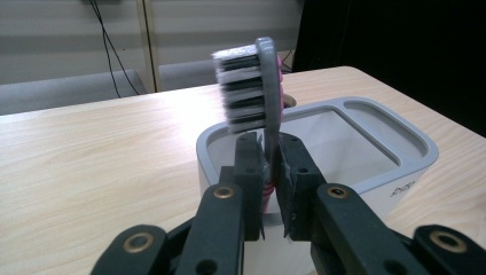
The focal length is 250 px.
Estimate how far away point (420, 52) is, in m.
0.965
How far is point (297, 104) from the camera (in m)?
0.411
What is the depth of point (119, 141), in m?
0.302
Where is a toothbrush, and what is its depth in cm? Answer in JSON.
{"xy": [256, 91], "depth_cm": 8.0}
